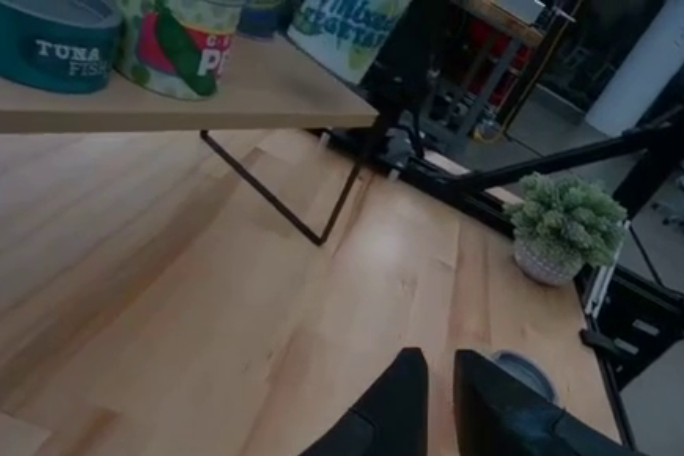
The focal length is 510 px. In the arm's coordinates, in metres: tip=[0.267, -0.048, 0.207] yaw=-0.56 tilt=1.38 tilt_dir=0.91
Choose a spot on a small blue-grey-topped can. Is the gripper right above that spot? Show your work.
Small blue-grey-topped can: at (41, 41)
Where the gripper would land: below the picture
Gap right in the picture ≈ -0.174 m
Gap up in the picture ≈ 0.168 m
Picture right, in the arm's axes = (cos(yaw), sin(yaw)) = (cos(-0.56), sin(-0.56)) = (0.847, -0.531)
Picture up, in the arm's axes = (-sin(yaw), cos(yaw)) = (0.531, 0.847)
Move = gap right × picture right + gap up × picture up = -0.174 × (0.847, -0.531) + 0.168 × (0.531, 0.847) = (-0.058, 0.235) m
Goal = tip + move = (0.267, -0.048) + (-0.058, 0.235) = (0.209, 0.187) m
Distance to move = √((-0.058)² + 0.235²) = 0.242 m
Lined up (within 0.02 m)? 0.242 ≥ 0.02, so no
